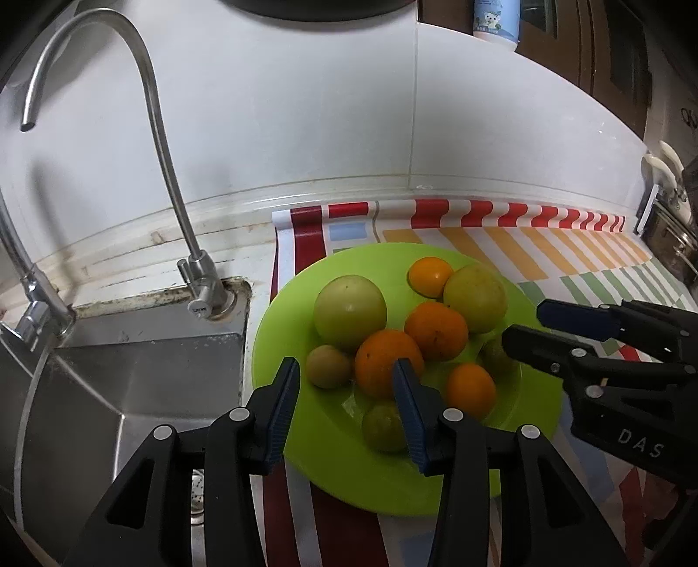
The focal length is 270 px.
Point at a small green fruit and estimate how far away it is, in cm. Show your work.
Pixel: (327, 365)
Endpoints: (329, 345), (329, 389)
Span in the image = 389 - 345 = 44 px
Actual span: about 2.7 cm
Distance from the camera = focal length * actual span / span in the image = 270 * 2.7 / 44 = 16.6 cm
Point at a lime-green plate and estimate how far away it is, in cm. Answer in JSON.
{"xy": [536, 405], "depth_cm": 13.1}
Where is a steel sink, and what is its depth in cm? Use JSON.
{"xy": [130, 384], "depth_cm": 18.0}
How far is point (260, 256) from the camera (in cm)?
27.7
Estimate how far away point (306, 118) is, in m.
0.220
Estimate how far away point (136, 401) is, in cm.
16.9
